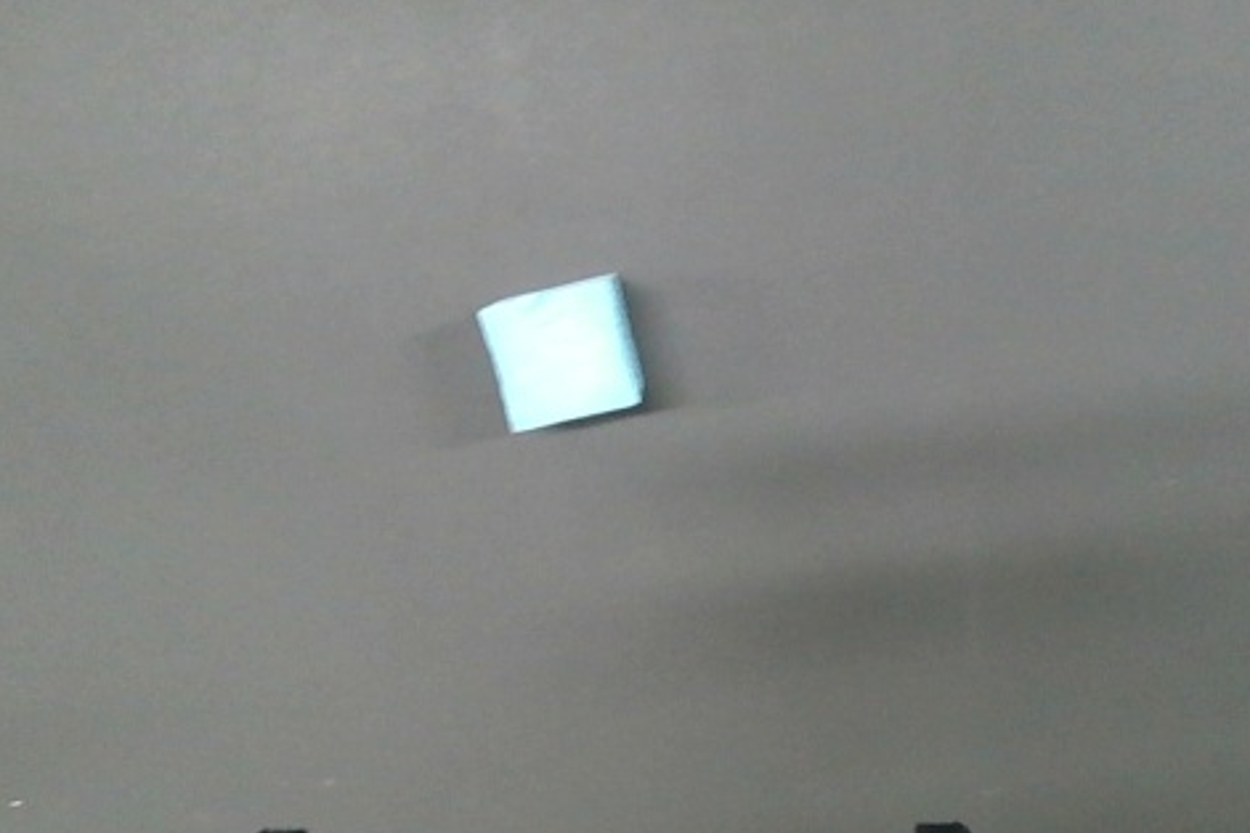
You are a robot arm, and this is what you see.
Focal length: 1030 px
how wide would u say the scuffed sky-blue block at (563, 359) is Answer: 6.4 cm
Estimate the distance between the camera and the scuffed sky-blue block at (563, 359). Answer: 47.6 cm
